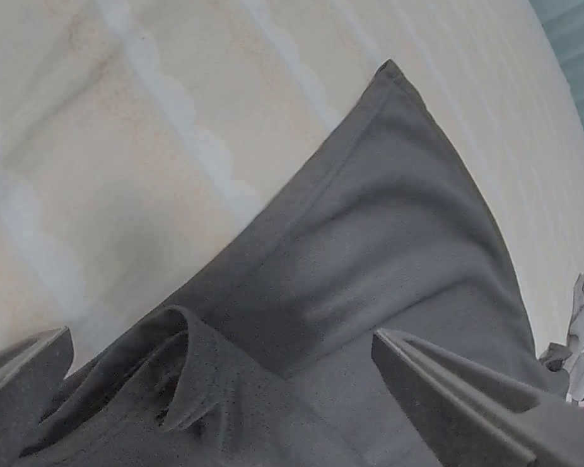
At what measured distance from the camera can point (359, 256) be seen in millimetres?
180

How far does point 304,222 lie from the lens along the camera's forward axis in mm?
160

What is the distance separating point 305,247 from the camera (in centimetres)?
15.9

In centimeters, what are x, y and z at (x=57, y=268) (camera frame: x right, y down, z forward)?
(-8.2, 1.5, 9.9)

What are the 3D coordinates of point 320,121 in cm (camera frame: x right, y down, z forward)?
(1.7, -6.1, 17.6)

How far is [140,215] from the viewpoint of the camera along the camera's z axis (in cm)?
11.8

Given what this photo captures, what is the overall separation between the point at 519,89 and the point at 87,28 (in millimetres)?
557

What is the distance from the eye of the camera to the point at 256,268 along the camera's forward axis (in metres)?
0.144

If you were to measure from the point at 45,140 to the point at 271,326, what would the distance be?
121 millimetres

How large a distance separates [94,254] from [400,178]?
177 mm

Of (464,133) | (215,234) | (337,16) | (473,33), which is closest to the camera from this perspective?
(215,234)

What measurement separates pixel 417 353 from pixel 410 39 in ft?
0.856

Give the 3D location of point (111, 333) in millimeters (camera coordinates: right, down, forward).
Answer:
(-65, 39, 109)

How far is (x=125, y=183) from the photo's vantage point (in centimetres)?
11.4

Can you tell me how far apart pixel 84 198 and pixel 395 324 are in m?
0.178

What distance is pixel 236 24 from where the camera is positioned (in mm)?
148

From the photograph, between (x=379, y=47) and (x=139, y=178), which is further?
(x=379, y=47)

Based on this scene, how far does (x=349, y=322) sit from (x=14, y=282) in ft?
0.501

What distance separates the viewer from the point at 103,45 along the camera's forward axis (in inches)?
4.26

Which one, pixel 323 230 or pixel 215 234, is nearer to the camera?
pixel 215 234

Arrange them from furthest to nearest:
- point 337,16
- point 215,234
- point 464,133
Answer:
1. point 464,133
2. point 337,16
3. point 215,234

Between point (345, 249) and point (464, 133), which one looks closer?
point (345, 249)

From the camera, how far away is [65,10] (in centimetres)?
9.7
